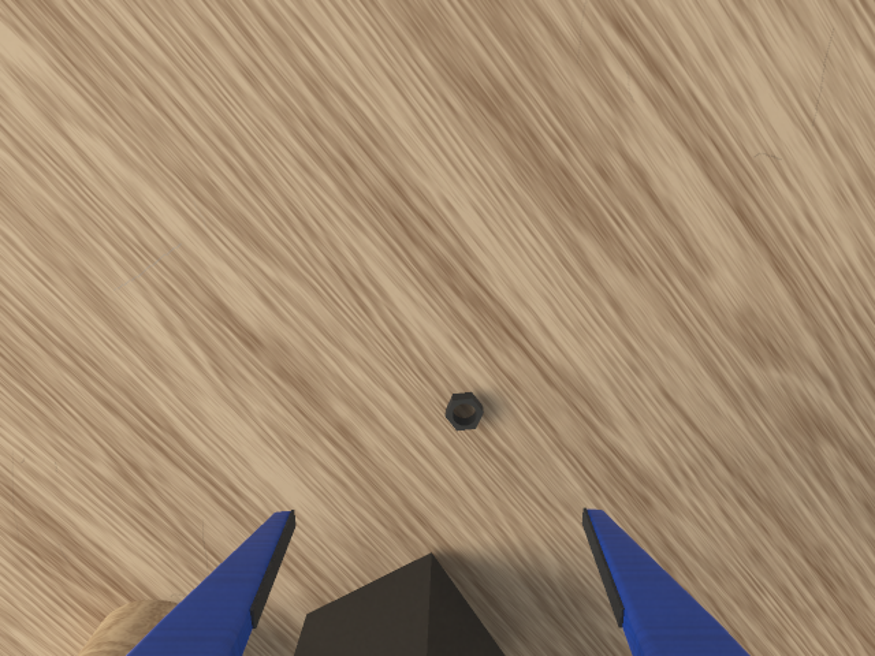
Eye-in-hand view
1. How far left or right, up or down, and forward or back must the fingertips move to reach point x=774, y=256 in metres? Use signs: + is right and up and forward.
(+0.09, +0.05, +0.04)
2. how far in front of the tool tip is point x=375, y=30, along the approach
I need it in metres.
0.04
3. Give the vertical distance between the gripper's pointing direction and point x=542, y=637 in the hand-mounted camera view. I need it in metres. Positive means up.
-0.08
